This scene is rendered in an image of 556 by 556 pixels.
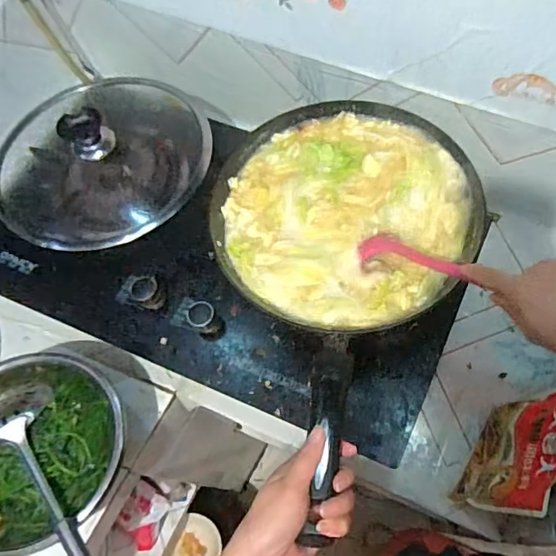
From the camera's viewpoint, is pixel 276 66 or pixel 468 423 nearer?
pixel 468 423

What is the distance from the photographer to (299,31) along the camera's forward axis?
0.720 m

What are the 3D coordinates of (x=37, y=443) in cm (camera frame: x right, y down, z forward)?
(-28.3, 20.7, 66.8)

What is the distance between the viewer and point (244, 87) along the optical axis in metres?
0.881

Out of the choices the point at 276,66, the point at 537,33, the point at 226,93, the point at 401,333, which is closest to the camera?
the point at 537,33

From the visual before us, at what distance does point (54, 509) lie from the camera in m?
0.628

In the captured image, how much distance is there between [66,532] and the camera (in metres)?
0.607

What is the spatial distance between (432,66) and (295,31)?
20.2cm

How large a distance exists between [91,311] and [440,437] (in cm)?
51.5

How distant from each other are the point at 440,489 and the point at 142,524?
549 millimetres

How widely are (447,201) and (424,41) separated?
20.7cm

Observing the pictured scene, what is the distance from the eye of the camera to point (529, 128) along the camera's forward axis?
2.098ft

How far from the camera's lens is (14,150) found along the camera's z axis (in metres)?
0.818

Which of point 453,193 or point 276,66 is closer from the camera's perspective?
point 453,193

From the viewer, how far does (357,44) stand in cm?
68.2

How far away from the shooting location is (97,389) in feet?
2.287

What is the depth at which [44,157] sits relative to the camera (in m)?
0.818

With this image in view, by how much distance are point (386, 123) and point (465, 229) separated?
173 millimetres

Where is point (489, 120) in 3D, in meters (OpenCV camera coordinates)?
(0.293, -0.212, 0.659)

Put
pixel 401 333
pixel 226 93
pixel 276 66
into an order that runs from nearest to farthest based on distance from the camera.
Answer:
pixel 401 333, pixel 276 66, pixel 226 93

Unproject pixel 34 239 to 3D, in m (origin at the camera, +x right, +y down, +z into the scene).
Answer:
(-0.327, -0.048, 0.783)

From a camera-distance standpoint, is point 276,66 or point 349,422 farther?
point 276,66

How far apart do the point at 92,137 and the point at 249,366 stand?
0.386m
